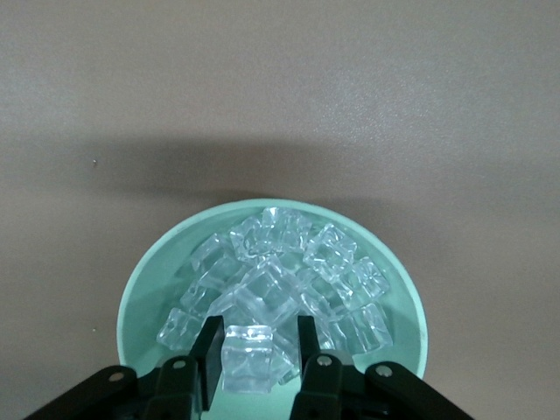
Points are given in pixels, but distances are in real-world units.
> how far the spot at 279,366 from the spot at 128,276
My estimate is 4.0 inches.
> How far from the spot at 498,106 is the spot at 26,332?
Close to 11.7 inches.
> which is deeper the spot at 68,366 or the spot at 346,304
The spot at 68,366.
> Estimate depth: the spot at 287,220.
6.2 inches, roughly.
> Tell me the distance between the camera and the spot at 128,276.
Its depth is about 7.7 inches.
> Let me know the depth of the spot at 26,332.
Roughly 8.1 inches from the viewpoint.
